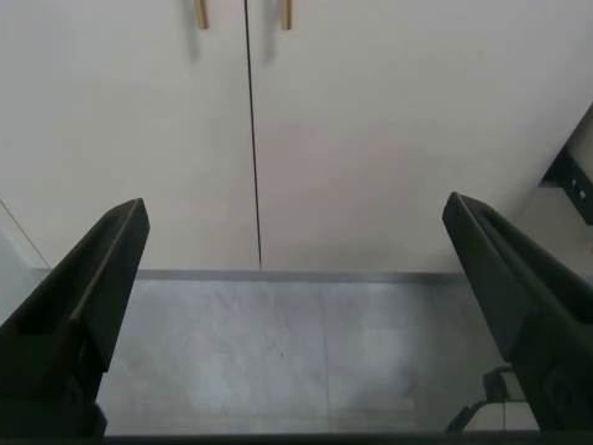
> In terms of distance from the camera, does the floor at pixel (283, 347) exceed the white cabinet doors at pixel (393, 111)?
Yes
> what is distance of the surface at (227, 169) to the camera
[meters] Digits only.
0.51
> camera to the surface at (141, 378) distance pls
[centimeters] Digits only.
66
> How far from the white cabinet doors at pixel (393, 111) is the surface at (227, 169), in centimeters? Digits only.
21
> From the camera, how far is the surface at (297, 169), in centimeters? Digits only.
52
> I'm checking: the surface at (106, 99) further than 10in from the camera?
Yes
